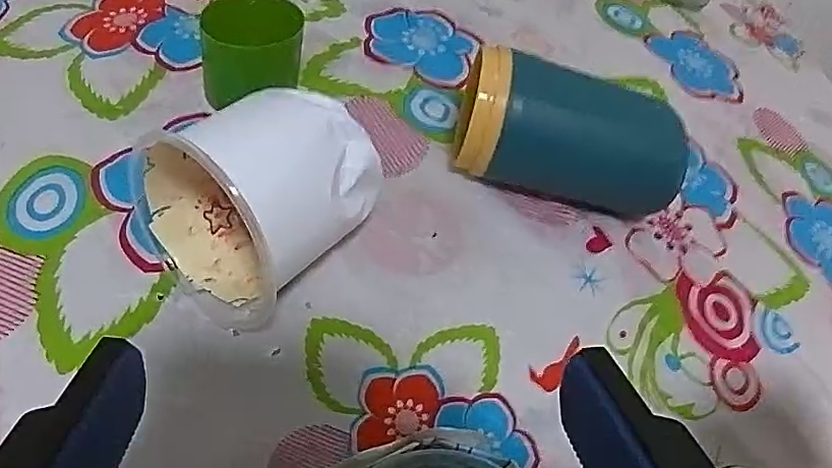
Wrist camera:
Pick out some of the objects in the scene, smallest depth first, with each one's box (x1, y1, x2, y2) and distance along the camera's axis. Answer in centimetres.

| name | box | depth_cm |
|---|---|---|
| white paper cup | [140, 87, 382, 331] | 20.9 |
| teal cylindrical container | [453, 45, 688, 218] | 26.2 |

